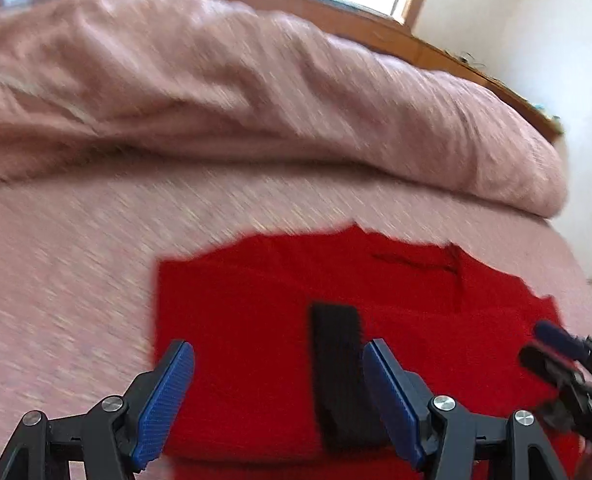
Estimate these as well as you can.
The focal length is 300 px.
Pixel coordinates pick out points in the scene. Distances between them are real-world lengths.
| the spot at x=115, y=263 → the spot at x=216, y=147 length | 174 millimetres |
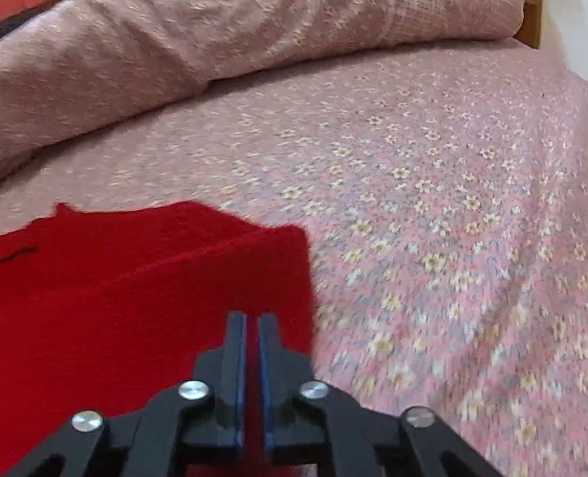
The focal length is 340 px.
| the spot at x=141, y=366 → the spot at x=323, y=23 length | 346 millimetres |
